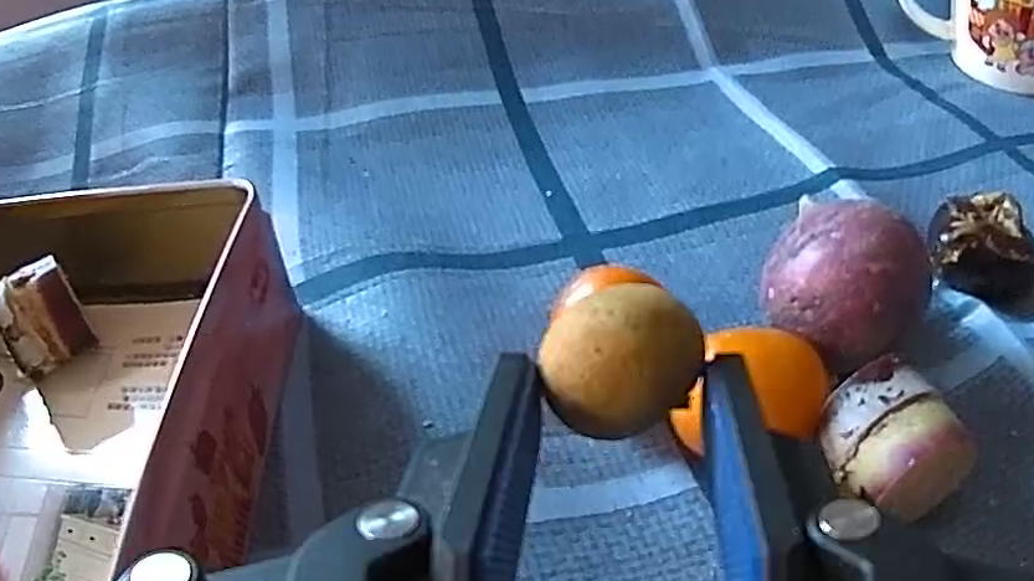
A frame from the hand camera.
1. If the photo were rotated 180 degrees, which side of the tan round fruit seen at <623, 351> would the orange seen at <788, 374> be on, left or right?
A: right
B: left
B
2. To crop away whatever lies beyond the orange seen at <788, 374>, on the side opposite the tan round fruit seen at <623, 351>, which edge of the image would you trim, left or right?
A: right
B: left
A
